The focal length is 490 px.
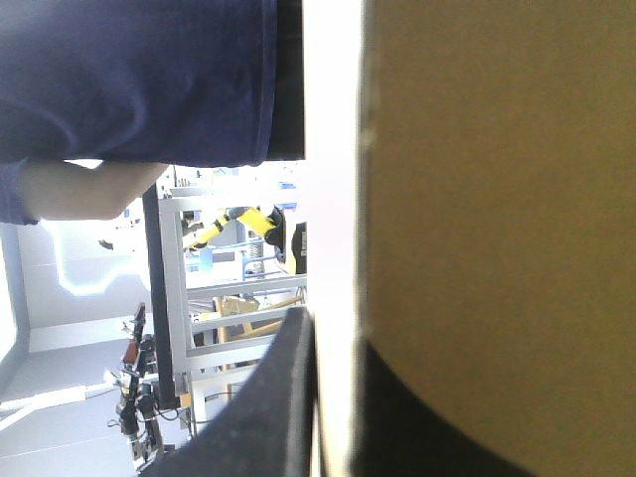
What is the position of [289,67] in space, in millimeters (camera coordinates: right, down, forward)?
(-39, -234, 781)

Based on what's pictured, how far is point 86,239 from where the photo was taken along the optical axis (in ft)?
15.870

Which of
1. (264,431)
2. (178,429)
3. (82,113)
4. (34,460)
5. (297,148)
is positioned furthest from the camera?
(178,429)

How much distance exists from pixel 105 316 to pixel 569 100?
5715 millimetres

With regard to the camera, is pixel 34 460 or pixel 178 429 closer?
pixel 34 460

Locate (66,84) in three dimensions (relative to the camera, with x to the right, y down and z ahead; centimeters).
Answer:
(-34.4, -18.0, 69.0)

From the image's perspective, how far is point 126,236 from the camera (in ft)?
10.592

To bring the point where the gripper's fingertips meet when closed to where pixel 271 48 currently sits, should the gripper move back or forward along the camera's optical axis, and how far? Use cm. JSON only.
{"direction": "forward", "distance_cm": 63.0}

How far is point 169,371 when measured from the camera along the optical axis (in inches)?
77.90

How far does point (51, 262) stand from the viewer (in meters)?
4.874

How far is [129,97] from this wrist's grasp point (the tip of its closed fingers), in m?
0.687

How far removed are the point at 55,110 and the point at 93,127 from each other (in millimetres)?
54

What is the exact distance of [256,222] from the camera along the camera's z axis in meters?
3.984

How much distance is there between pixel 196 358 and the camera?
2256 mm

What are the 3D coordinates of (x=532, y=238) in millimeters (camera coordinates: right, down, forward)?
(34, 4, 76)

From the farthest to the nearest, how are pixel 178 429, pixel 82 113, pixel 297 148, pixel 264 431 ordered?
pixel 178 429 → pixel 297 148 → pixel 82 113 → pixel 264 431

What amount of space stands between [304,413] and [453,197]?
42 millimetres

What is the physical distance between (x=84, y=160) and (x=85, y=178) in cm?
4.9

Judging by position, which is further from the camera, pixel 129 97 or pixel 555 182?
pixel 129 97

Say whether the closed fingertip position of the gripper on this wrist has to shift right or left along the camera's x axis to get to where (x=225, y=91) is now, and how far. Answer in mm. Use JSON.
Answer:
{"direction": "left", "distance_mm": 139}

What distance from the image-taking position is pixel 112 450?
341.8 cm

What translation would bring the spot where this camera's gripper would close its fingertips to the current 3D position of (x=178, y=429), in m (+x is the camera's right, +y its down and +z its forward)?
(-1.164, 1.821, 4.132)

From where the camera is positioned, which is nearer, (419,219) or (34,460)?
(419,219)

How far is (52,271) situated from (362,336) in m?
5.518

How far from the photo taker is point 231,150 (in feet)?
2.725

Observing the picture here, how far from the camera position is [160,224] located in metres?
1.793

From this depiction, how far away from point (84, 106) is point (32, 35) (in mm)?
109
